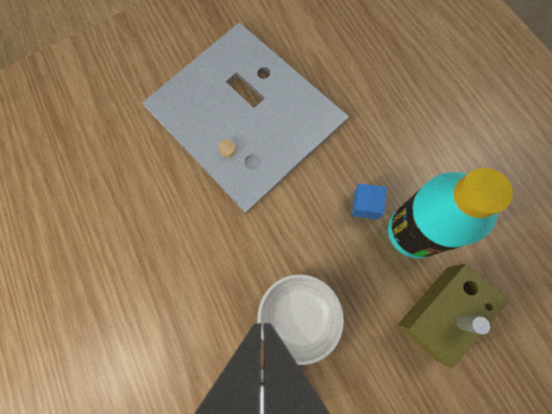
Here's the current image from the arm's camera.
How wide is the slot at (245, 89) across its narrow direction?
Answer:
2 centimeters
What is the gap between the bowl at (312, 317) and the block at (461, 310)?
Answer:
5 centimeters
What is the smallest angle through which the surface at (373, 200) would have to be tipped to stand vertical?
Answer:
90°
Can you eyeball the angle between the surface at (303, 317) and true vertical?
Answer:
90°
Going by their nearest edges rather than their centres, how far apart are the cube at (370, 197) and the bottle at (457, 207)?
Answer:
1 centimeter
